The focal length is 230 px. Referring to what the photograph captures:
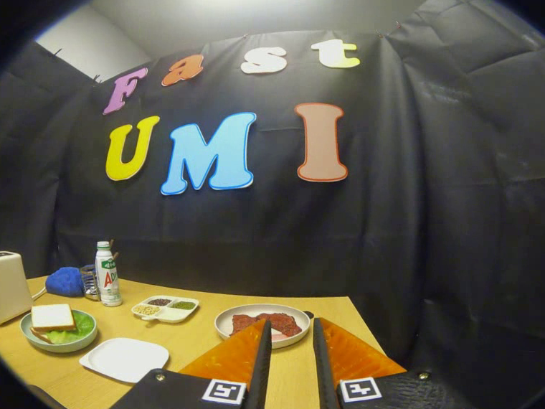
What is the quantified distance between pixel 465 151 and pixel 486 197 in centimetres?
17.2

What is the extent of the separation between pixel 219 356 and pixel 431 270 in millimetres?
696

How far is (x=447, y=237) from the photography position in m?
0.522

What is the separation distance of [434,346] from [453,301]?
0.612ft

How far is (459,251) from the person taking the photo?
0.484 metres

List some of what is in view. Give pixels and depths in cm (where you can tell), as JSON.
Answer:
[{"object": "white square plate", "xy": [123, 359], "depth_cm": 24.4}, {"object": "divided condiment dish", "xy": [166, 308], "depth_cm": 50.3}, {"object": "blue cloth", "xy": [64, 281]}, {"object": "green plate", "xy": [34, 339]}, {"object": "round white plate", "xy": [225, 317], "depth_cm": 46.3}, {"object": "wooden table", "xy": [187, 341], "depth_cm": 36.6}]

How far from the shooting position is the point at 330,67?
76.8 cm

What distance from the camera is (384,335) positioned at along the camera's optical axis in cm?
57.5

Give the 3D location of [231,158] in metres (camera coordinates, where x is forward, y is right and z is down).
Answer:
(0.755, -0.134, -0.176)

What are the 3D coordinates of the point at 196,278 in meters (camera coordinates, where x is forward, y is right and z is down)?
(0.722, -0.258, 0.274)

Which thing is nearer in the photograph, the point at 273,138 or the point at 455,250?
the point at 455,250

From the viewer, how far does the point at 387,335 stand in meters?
0.569

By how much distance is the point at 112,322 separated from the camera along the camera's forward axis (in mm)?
396

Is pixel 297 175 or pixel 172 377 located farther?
pixel 297 175

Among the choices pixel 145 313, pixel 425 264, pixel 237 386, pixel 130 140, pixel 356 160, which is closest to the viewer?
pixel 237 386

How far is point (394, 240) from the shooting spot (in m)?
0.622

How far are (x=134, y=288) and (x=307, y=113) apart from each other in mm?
919

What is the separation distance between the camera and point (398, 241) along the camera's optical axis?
615 mm
